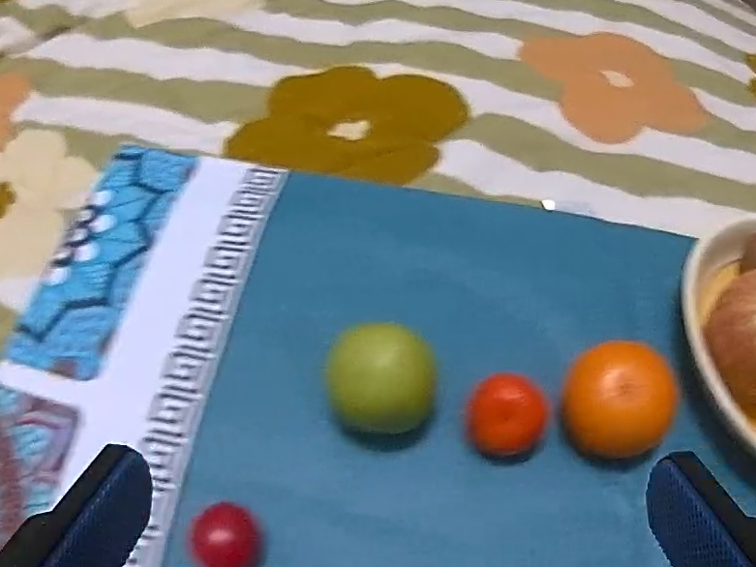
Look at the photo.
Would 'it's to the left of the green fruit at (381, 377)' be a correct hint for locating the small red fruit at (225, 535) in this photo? Yes.
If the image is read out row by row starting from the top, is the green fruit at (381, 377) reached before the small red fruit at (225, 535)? Yes.
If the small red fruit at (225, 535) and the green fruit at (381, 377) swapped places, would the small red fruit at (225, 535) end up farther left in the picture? No.
